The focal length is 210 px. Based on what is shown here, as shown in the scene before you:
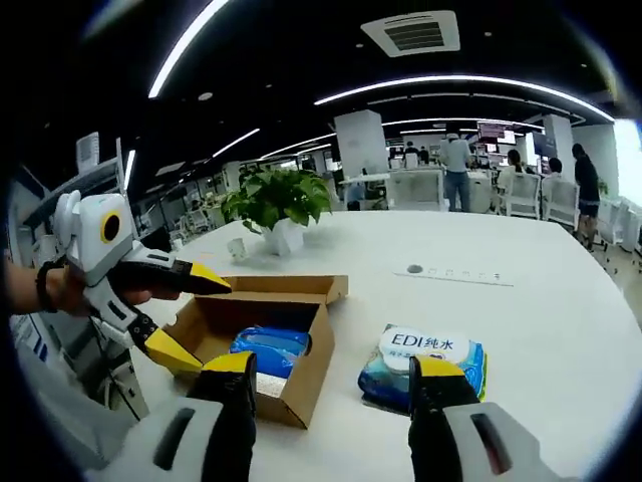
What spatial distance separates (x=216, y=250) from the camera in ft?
3.290

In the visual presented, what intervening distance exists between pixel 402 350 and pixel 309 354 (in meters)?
0.107

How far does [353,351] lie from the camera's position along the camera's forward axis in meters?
0.308

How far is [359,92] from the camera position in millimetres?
3318

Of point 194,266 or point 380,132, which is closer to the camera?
point 194,266

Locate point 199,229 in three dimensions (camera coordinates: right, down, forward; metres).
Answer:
(-3.324, -0.734, 4.541)

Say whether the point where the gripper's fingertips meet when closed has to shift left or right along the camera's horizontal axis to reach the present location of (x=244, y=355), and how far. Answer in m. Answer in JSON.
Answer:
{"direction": "left", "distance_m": 0.056}

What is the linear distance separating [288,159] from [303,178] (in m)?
5.661

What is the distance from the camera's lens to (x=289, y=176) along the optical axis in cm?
64.8

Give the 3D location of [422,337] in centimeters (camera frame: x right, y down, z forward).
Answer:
(10.9, 9.5, 22.6)

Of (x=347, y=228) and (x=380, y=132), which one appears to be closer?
(x=347, y=228)

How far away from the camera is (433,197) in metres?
1.620

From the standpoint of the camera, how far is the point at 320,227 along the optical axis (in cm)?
98.3

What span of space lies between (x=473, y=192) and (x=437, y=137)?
3881 mm

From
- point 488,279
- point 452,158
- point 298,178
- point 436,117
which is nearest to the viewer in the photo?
point 488,279

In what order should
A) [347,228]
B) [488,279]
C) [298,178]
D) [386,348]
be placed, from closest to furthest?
[386,348], [488,279], [298,178], [347,228]

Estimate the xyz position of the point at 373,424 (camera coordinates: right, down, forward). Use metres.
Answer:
(0.049, 0.194, 0.190)

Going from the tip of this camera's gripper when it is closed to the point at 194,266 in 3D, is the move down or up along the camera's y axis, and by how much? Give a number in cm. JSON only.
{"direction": "up", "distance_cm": 4.7}

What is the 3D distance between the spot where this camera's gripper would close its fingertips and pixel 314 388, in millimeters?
150

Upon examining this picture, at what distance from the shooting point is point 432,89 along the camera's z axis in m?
3.278

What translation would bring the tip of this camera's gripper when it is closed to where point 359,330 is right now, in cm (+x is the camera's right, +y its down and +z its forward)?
(3.6, 6.8, 22.0)

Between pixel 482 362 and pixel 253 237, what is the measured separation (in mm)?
1090

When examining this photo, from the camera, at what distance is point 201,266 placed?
19.3 cm

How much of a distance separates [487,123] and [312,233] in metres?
3.201

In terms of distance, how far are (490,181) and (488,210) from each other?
1.388 ft

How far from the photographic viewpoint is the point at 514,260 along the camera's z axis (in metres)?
0.418

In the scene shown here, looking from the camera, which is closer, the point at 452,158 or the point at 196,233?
the point at 452,158
